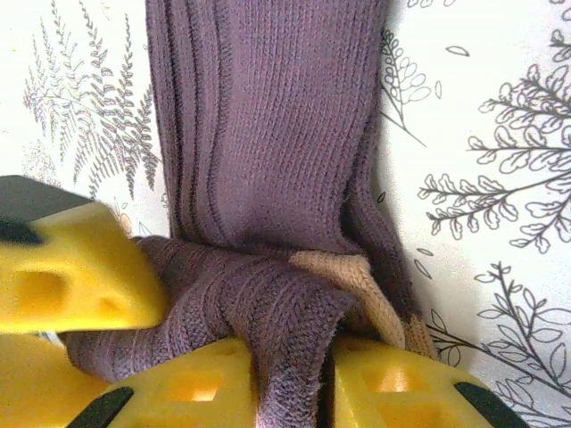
### Based on this photo, what's the distance between the purple sock at (268, 134) and pixel (44, 387) (mm)? A rough figure will do. Leave out the unit.
97

### Judging by depth only, is pixel (209, 160) nearer to the viewer than the purple sock at (268, 134)? Reply YES or NO.
NO

### What's the depth to pixel (108, 222) (mm)? A rough figure will do. Leave out the unit.
96

### Please report the distance between the lens and pixel (44, 387). Give it in mm. A rough figure will do. Leave out the unit.
100

### How much distance lies between pixel (200, 296) and pixel (209, 160), point to point (mm)? A rough figure will do. Leave out the unit.
45

### Is it pixel (539, 28) or pixel (200, 296) that's farther from the camera?
pixel (200, 296)

